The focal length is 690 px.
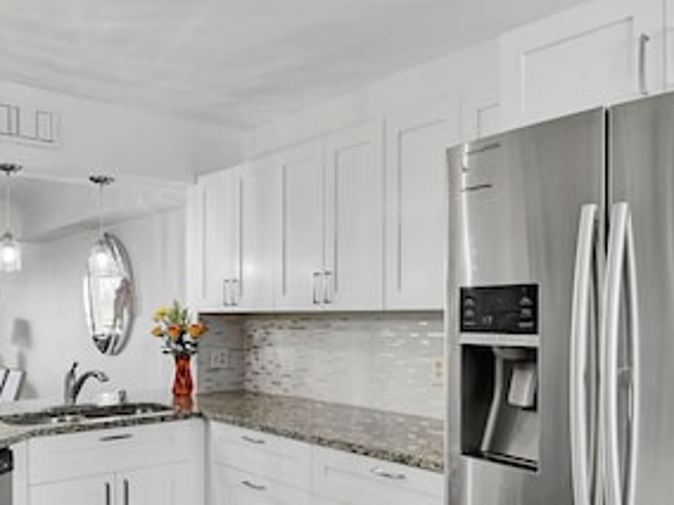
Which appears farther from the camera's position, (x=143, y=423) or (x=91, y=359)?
(x=91, y=359)

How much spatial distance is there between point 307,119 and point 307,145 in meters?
0.44

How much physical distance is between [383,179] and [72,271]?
13.8 feet

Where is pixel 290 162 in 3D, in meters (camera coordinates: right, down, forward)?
(-0.21, -0.40, 3.26)

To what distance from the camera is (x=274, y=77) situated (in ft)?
10.3

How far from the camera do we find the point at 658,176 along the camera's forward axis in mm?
1378

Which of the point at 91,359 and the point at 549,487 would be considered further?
the point at 91,359

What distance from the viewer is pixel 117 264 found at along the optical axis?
5258 millimetres

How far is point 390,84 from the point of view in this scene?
10.2ft

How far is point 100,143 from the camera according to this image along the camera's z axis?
3.50 meters

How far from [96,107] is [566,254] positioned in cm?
270

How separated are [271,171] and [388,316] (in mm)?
885

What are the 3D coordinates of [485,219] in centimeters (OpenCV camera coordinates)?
(36, -7, 171)

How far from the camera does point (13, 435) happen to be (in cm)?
269

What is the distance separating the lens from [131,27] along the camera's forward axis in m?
2.67

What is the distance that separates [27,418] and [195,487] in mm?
826

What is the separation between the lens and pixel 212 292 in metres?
3.71

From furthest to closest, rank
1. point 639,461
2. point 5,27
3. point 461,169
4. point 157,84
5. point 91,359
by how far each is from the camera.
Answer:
point 91,359
point 157,84
point 5,27
point 461,169
point 639,461

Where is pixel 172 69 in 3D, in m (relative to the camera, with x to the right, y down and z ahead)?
(-0.70, -0.76, 3.07)

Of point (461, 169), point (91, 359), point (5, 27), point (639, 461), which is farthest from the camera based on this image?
point (91, 359)

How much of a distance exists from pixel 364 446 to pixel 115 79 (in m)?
1.98

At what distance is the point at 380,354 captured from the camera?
323cm

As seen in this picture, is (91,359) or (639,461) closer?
(639,461)
